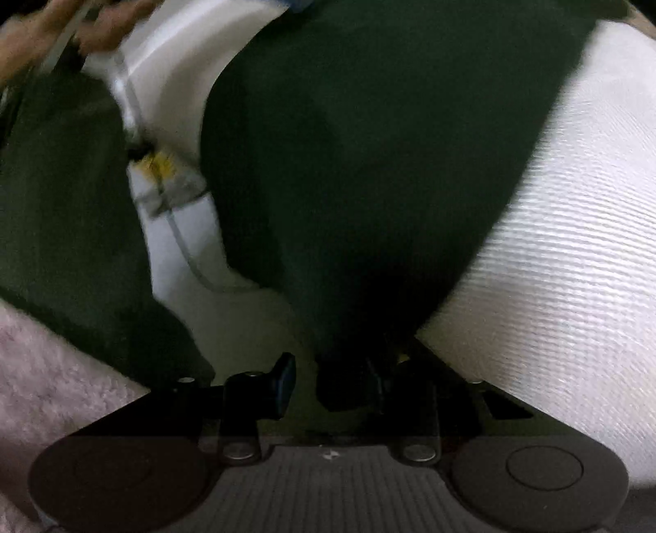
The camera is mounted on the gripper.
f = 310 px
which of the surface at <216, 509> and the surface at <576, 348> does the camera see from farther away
The surface at <576, 348>

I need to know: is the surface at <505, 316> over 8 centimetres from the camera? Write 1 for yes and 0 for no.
1

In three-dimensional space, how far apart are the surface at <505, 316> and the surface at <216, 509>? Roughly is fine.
~17 centimetres

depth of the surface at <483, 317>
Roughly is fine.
~16 centimetres

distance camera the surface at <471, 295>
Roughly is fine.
~17 centimetres

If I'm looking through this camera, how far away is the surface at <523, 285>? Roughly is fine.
~15 centimetres

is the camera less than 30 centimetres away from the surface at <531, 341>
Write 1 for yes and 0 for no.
1

